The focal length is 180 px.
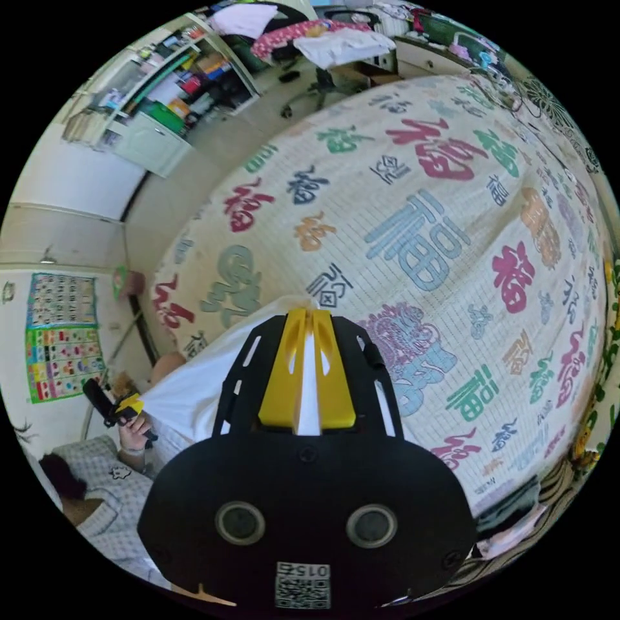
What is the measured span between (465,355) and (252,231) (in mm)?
445

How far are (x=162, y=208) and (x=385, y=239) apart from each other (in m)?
1.850

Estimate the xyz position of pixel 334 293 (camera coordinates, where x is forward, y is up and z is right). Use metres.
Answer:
(0.286, 0.035, 0.036)

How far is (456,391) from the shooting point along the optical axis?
23.4cm

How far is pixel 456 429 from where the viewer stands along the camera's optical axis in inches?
9.07

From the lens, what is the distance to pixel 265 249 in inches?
12.43

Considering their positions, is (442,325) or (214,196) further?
(214,196)

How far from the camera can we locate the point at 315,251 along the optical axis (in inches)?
11.44

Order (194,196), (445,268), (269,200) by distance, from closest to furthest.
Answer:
1. (445,268)
2. (269,200)
3. (194,196)

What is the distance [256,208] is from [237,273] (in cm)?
13.8

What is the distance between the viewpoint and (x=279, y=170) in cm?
30.2

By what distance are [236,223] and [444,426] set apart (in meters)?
0.564

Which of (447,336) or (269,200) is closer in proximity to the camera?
(447,336)

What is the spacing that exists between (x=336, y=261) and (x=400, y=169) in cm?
21.6

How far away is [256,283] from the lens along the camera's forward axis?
32.4cm

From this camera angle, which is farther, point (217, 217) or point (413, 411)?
point (217, 217)

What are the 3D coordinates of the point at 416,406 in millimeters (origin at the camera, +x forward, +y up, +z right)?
(254, -153, 177)

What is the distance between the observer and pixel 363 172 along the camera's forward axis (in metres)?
0.259

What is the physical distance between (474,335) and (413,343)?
11.3 cm

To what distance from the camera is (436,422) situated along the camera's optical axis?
0.243 metres

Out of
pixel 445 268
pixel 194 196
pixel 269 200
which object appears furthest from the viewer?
pixel 194 196

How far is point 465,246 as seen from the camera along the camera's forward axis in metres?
0.222

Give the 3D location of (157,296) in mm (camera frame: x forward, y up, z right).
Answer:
(395, 52, -424)
